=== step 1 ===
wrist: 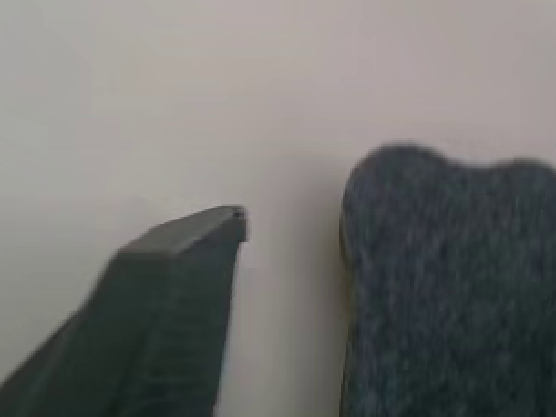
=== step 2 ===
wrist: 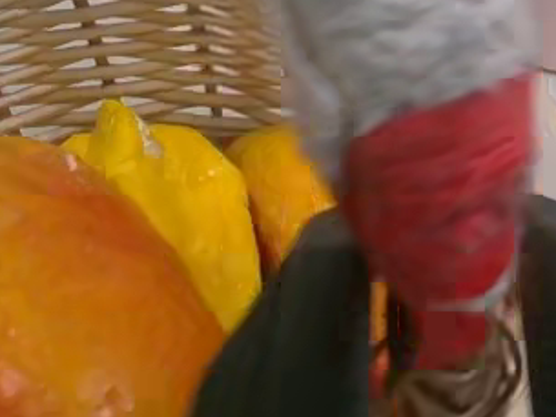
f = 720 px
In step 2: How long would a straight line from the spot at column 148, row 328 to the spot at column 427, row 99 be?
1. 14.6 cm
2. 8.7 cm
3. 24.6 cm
2
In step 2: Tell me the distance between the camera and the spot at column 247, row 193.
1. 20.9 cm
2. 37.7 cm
1
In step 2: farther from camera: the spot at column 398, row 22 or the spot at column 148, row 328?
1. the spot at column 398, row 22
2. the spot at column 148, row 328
2
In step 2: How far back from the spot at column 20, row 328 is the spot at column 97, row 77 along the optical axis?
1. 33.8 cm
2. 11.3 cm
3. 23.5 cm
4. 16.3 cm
2
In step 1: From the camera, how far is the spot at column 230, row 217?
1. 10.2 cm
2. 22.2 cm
1
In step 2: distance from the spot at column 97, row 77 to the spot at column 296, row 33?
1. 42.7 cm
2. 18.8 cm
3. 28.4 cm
2
